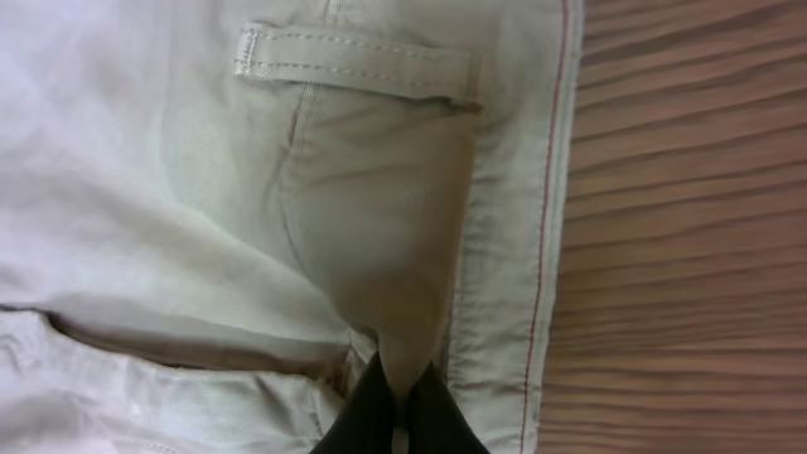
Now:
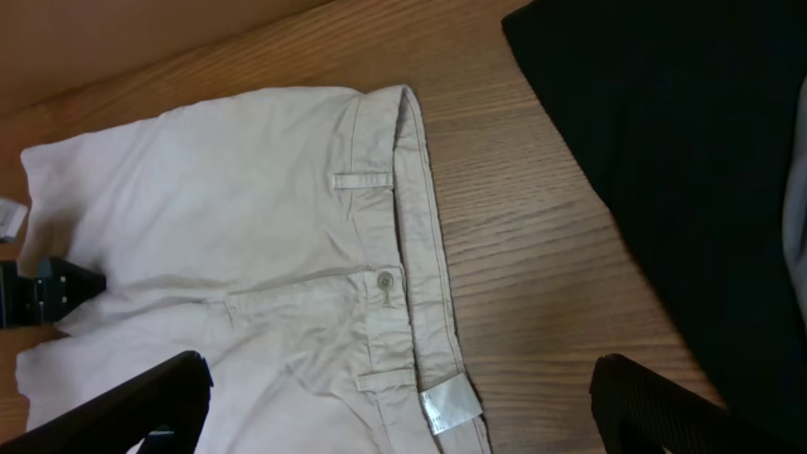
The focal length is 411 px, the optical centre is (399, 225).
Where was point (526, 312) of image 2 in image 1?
[607, 277]
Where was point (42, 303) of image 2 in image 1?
out of view
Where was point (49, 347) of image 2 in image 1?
out of view
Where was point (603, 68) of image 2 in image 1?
out of view
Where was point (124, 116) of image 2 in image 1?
out of view
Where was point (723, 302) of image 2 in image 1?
out of view
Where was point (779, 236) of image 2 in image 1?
out of view
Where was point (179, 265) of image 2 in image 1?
out of view
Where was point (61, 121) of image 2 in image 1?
out of view
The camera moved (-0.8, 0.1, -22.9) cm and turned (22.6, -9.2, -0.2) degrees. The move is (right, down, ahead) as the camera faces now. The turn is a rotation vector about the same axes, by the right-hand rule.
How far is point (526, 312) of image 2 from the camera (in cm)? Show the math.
Match in image 1: (607, 277)
Lens distortion: small
Without the rotation = (607, 277) rotated by (-22.6, 9.2, 0.2) degrees = (740, 480)
Shift in x = 740 - 526 = 214 px
Pixels from centre = 740 - 399 = 341 px
Depth = (focal length × move right - pixels from centre × move ahead) / shift = (411 × (-0.8) - 341 × (-22.9)) / 214 = (-328.8 - (-7808.9)) / 214 = 7480.1 / 214 = 35.0 cm
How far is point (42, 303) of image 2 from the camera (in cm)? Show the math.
Match in image 1: out of view, so can't triangulate
Estimated depth ≈ 39.9 cm
